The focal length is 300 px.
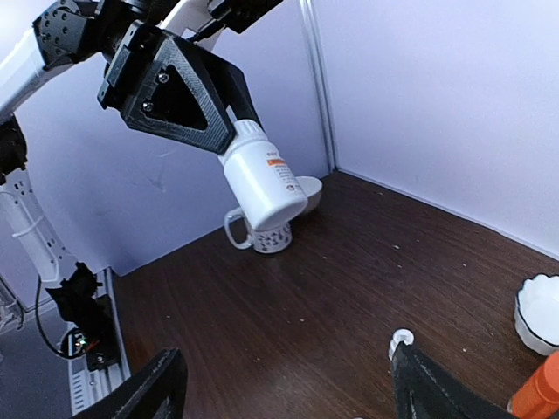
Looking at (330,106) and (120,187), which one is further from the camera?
(330,106)

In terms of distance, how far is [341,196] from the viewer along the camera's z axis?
75.4 cm

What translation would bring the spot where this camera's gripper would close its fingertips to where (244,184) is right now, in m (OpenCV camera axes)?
(-0.020, -0.065, 0.050)

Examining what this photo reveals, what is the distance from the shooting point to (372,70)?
65.6 centimetres

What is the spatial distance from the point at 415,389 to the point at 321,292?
42.5 centimetres

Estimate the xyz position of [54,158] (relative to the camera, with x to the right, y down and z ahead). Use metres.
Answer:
(-0.507, -0.108, 0.513)

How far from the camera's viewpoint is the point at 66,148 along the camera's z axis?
525mm

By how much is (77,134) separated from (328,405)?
27.12 inches

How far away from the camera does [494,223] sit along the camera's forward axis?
0.527 metres

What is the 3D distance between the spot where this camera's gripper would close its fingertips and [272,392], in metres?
0.313

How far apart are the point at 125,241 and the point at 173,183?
0.192 metres

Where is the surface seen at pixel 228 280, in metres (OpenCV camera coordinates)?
(-0.108, 0.142, 0.556)

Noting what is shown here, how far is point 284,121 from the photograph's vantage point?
0.806 metres

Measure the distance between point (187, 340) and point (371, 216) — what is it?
0.462 metres

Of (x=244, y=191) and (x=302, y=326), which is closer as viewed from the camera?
(x=244, y=191)

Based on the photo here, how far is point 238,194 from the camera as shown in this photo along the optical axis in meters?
0.145

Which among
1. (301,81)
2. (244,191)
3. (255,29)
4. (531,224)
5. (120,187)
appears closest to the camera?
(244,191)

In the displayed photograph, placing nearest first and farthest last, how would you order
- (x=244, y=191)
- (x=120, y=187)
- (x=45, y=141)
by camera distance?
1. (x=244, y=191)
2. (x=45, y=141)
3. (x=120, y=187)

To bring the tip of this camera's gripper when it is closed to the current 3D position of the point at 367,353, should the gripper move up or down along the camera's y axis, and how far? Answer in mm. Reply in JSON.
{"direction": "down", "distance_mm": 149}

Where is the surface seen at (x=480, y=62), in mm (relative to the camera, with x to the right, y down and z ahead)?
(370, -272, 425)

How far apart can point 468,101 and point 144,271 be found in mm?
790

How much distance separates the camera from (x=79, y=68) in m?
0.483

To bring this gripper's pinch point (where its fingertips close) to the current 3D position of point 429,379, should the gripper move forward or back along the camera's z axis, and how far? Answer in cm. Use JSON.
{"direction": "back", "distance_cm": 2.6}

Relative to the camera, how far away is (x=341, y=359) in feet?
1.208

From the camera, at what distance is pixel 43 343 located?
439 millimetres

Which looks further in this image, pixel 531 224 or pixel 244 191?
pixel 531 224

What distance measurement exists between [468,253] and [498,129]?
0.247 m
